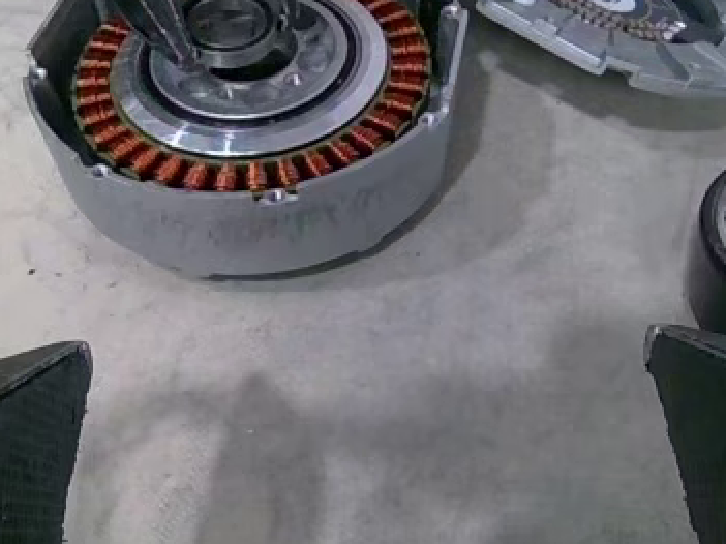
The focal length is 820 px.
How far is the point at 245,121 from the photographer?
0.164m

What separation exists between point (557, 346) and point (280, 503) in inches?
2.43

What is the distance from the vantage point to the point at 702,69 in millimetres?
178

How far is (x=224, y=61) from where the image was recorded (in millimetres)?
171

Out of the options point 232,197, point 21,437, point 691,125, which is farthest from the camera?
point 691,125

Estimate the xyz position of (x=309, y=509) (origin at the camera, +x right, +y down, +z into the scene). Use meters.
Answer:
(-0.009, 0.042, 0.141)

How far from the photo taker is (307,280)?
171 mm

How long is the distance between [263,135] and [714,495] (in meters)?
0.106

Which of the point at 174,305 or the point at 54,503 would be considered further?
the point at 174,305

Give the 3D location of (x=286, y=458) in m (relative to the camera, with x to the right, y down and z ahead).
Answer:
(-0.014, 0.034, 0.147)

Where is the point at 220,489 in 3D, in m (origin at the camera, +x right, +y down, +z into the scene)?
(-0.026, 0.039, 0.143)

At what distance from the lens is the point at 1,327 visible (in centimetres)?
16.3

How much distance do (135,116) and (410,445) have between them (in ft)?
0.283

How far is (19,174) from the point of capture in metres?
0.189

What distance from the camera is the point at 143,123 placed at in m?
0.165

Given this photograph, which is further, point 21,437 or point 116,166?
point 116,166

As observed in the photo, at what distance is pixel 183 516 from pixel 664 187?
0.409ft

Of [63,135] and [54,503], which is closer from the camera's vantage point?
[54,503]

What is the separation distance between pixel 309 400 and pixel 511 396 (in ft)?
0.125

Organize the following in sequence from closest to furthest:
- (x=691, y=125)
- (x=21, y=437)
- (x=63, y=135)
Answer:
(x=21, y=437)
(x=63, y=135)
(x=691, y=125)

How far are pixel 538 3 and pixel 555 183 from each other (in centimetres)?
4.0

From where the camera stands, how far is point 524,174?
0.189 metres

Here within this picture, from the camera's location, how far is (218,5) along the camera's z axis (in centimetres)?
18.5
